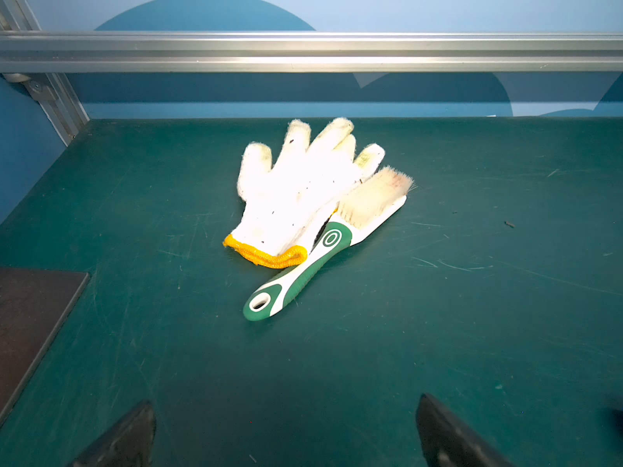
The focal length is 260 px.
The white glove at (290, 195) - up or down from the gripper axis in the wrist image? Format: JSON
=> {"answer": "up"}
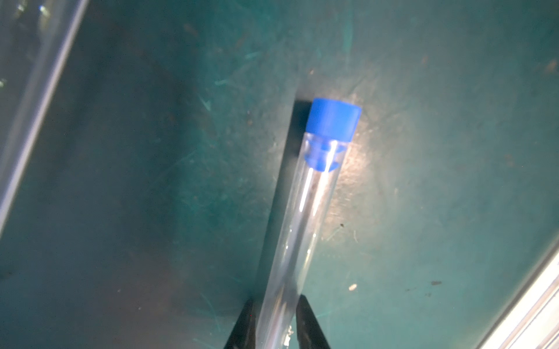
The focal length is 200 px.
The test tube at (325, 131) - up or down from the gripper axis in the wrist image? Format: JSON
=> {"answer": "up"}
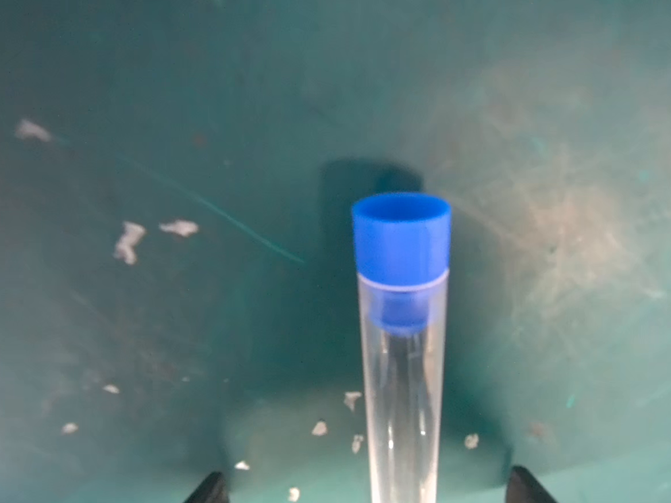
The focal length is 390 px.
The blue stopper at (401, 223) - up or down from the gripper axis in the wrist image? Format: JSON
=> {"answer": "up"}
